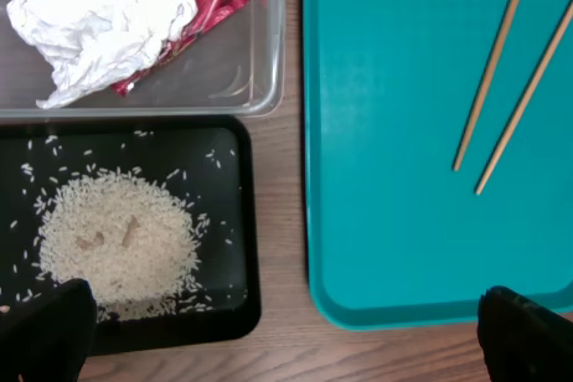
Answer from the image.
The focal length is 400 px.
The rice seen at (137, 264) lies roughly 30 cm from the fingertips.
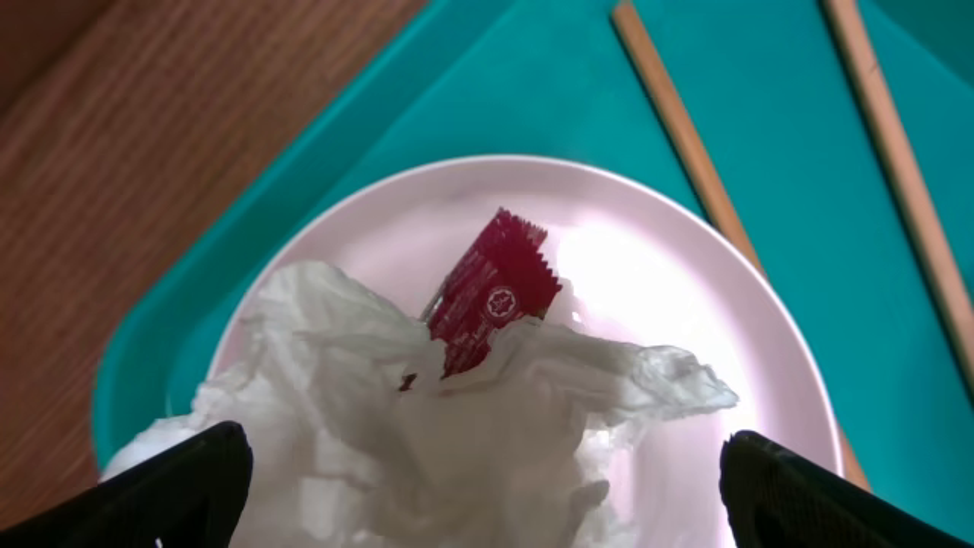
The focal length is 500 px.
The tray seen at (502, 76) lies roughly 13 cm from the fingertips.
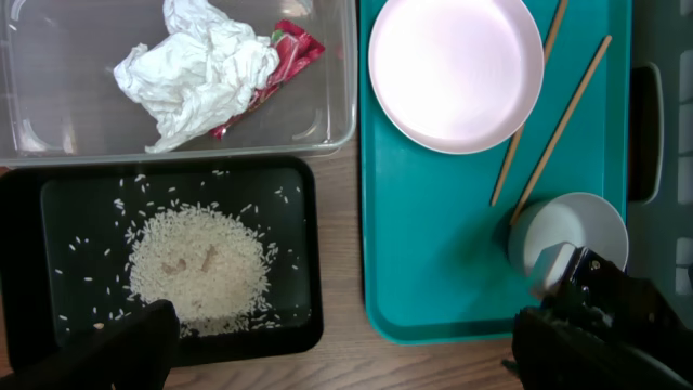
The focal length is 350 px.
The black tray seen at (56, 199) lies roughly 36 cm from the fingertips.
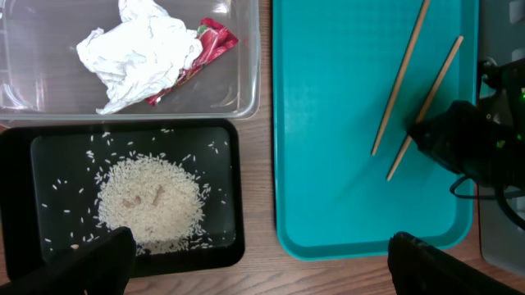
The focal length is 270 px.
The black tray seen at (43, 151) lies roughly 36 cm from the fingertips.
